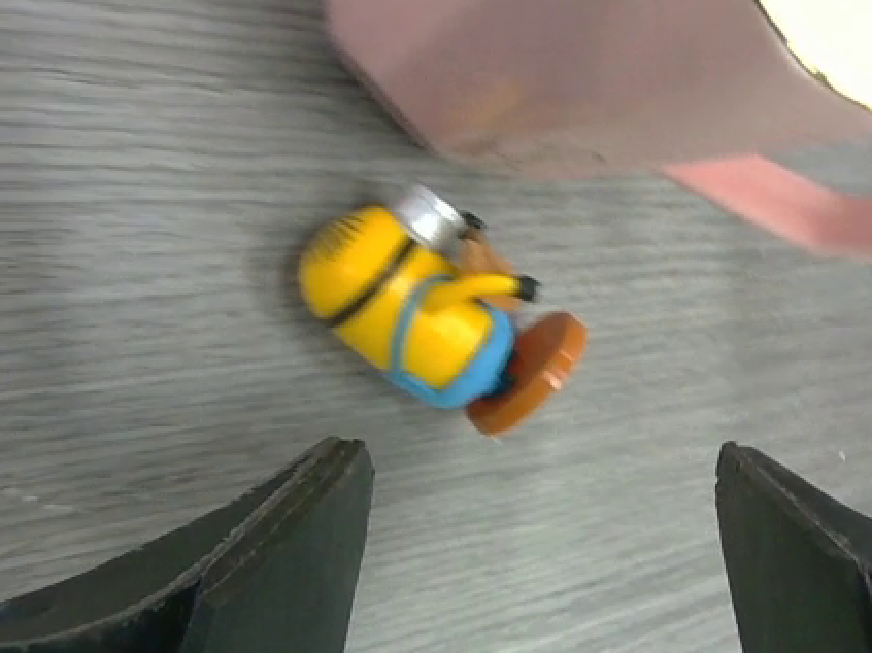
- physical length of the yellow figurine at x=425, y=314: 5.2 cm
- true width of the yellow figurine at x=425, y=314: 3.1 cm
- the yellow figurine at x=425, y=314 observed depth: 15.0 cm
